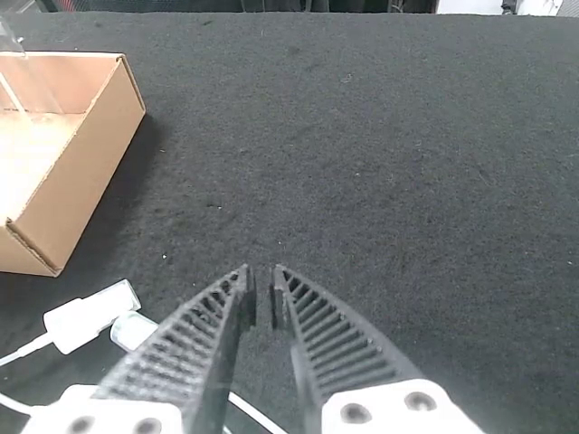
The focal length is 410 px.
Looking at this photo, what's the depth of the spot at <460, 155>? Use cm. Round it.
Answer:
26
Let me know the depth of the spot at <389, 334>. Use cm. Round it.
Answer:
20
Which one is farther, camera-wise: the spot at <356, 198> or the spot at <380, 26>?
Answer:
spot at <380, 26>
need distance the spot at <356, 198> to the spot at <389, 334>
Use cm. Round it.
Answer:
9
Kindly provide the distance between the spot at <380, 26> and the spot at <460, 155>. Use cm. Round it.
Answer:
16
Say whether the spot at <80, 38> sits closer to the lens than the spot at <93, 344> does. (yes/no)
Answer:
No
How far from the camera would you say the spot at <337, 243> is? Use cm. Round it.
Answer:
23
